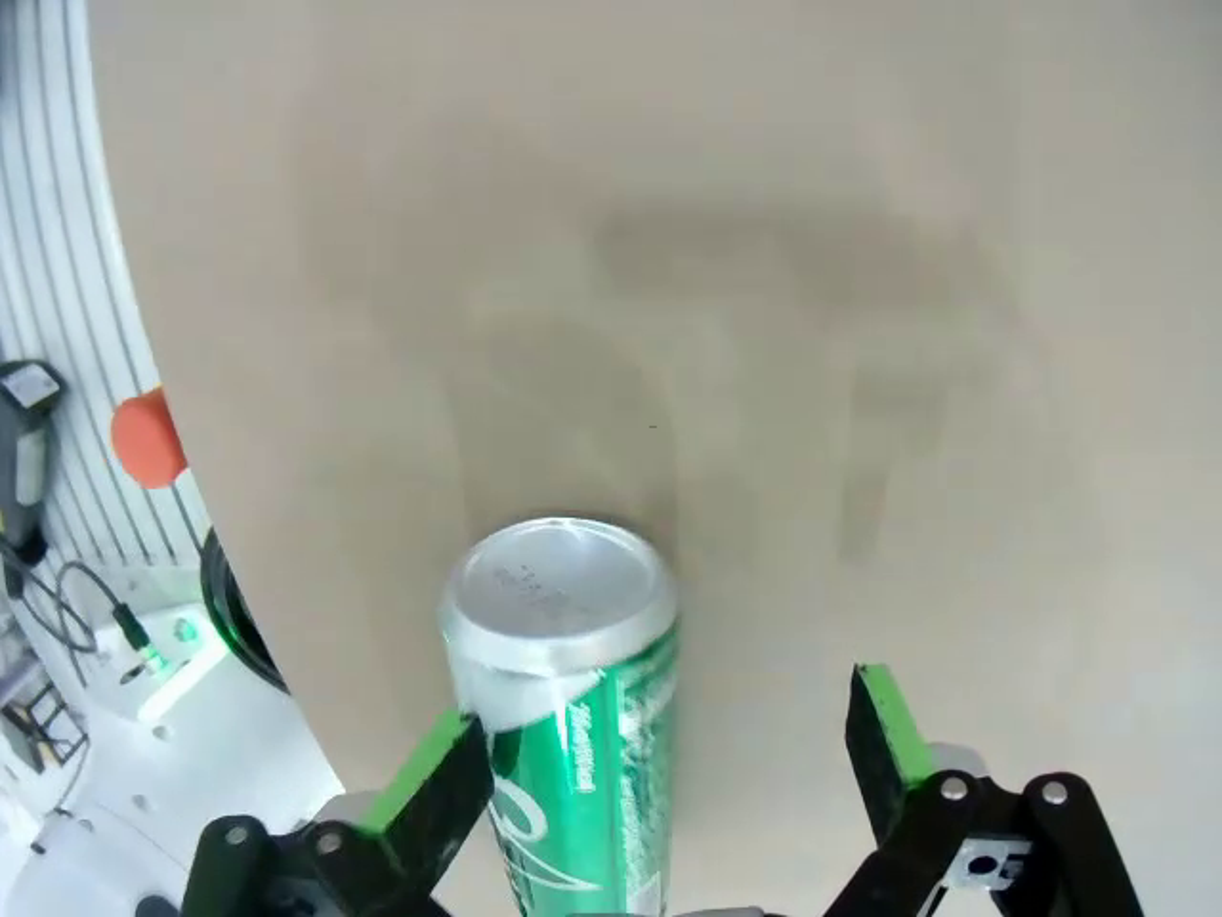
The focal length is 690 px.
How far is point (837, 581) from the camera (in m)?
0.162
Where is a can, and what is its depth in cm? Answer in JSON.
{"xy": [575, 690], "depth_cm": 13.2}
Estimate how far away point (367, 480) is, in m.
0.174
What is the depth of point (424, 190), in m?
0.140
